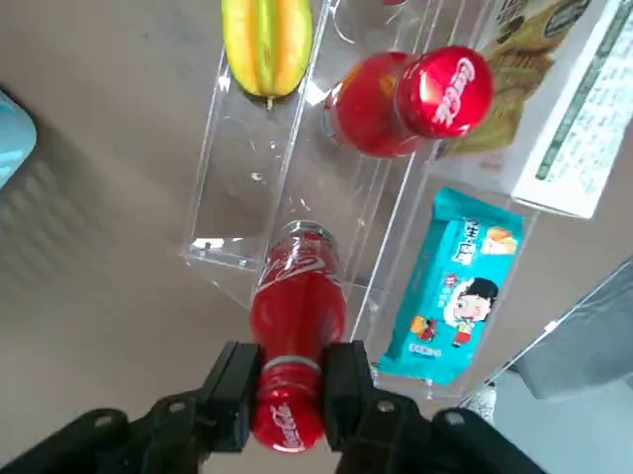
Could you figure out which of point [436, 377] and point [13, 155] is farther away? Answer in a sentence.
Point [13, 155] sits farther back.
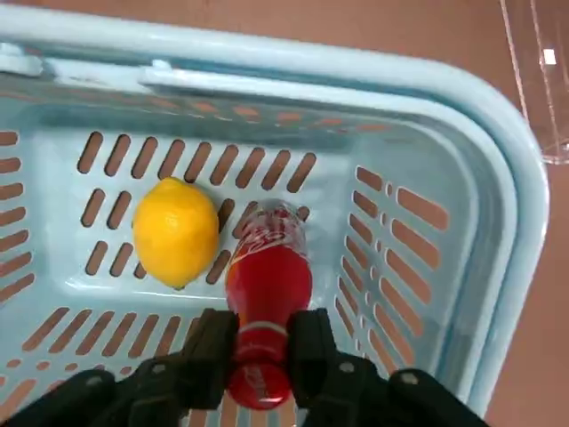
Could you figure out which of point [20, 238] and point [477, 172] is farther away? Answer in a sentence.
Point [20, 238] sits farther back.
